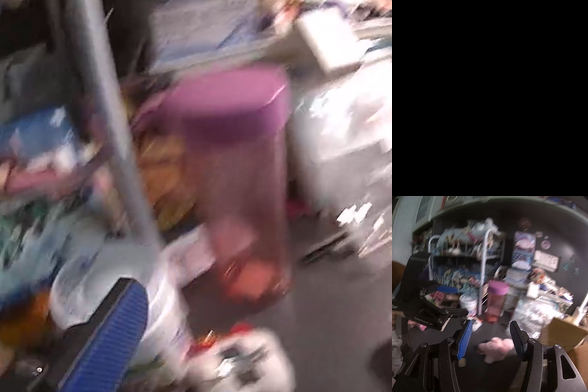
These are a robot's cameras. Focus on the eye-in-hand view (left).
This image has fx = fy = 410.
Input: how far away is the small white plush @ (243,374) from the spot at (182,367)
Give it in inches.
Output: 1.5 in
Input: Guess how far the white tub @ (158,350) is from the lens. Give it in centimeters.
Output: 22.3 cm
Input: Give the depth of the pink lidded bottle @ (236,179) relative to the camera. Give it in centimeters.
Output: 23.5 cm
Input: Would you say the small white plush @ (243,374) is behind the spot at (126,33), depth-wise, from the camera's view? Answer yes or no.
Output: no
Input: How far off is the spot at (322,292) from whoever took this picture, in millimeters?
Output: 302 mm
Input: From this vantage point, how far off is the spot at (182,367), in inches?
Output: 9.6 in
